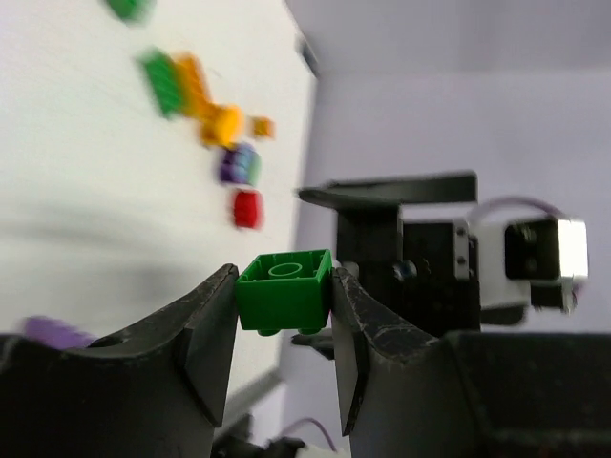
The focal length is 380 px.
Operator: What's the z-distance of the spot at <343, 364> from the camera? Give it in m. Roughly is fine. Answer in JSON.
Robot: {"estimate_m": 0.10}
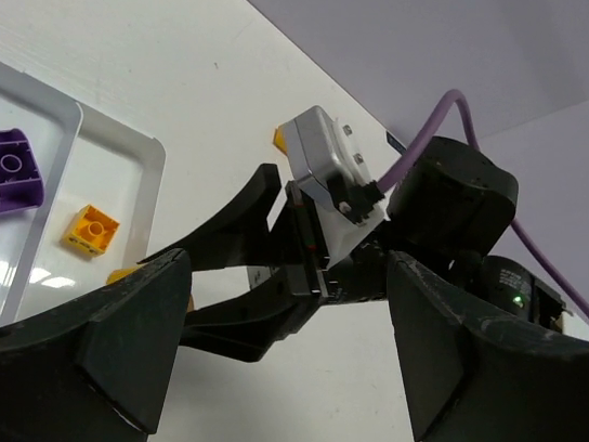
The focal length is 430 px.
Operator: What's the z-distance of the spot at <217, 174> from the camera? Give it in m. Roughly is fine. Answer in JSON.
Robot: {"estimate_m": 0.52}
